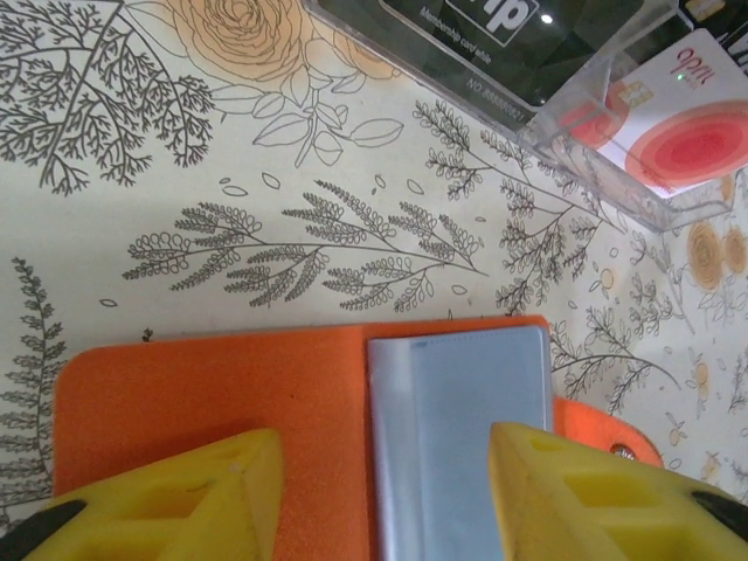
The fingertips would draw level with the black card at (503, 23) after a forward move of 9.0 cm.
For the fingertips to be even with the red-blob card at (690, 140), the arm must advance 12.4 cm.
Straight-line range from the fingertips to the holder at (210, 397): 4.0 cm.
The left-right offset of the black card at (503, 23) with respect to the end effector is 3.6 cm right.
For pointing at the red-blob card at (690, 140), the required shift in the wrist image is up.
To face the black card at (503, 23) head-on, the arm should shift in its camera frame up.
